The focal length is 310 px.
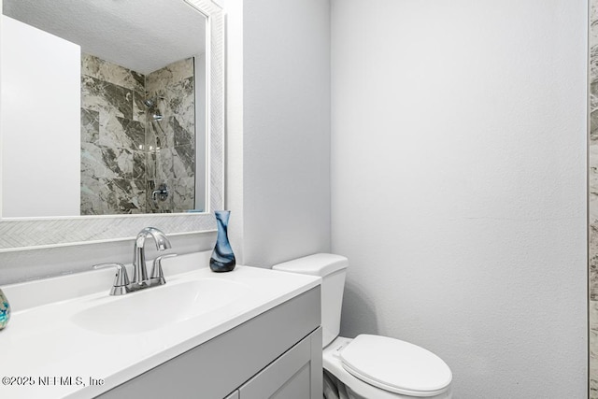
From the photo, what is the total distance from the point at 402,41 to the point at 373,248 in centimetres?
109

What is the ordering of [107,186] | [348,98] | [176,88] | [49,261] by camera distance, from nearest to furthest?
[49,261]
[107,186]
[176,88]
[348,98]

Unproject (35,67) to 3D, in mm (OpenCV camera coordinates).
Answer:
(-650, -326, 758)

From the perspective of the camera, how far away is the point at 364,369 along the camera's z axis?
44.1 inches

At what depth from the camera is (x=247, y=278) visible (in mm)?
999

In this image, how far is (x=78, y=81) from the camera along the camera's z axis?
2.78 feet

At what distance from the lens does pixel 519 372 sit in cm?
133

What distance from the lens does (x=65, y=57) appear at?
82 centimetres

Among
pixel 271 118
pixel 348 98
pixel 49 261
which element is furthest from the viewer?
pixel 348 98

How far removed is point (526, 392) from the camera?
4.32 ft

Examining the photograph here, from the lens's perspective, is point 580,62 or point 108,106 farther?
point 580,62

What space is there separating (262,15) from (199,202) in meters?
0.83

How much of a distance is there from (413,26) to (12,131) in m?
1.66

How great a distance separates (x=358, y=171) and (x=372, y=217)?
266mm

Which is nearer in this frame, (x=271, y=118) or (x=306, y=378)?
(x=306, y=378)

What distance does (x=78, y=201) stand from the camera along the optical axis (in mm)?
834

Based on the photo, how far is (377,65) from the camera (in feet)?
5.41

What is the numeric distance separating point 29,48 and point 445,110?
1546 mm

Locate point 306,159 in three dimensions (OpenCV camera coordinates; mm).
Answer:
(36, -205, 1567)

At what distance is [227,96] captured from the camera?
4.10ft

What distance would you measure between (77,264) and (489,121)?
164 cm

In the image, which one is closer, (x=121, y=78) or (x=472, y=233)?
(x=121, y=78)

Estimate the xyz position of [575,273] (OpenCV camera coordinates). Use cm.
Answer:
(111, 30, 123)
